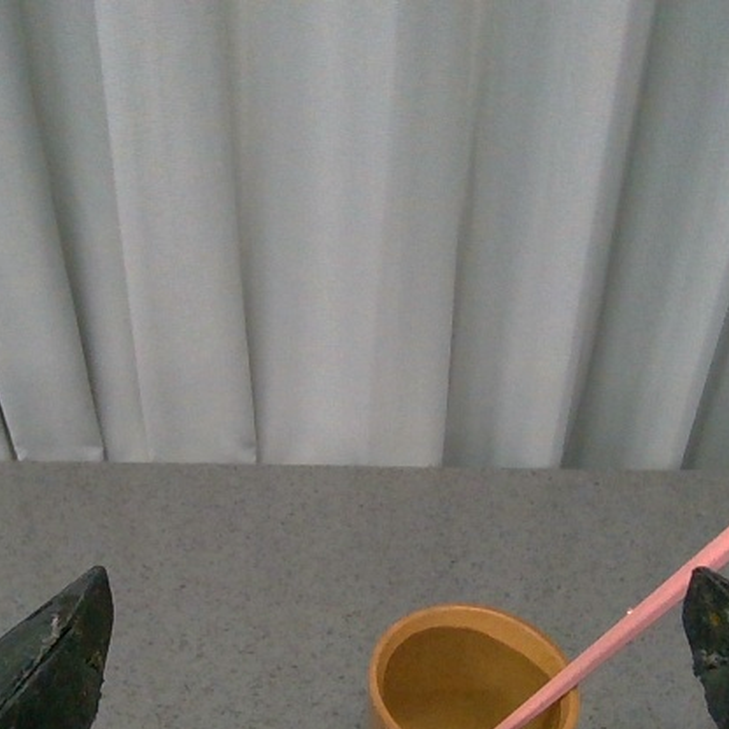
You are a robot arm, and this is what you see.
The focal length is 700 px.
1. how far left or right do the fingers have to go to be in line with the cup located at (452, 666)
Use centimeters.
5.0 centimeters right or so.
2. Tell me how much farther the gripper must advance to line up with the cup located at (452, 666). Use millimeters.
That'd be 148 millimeters.
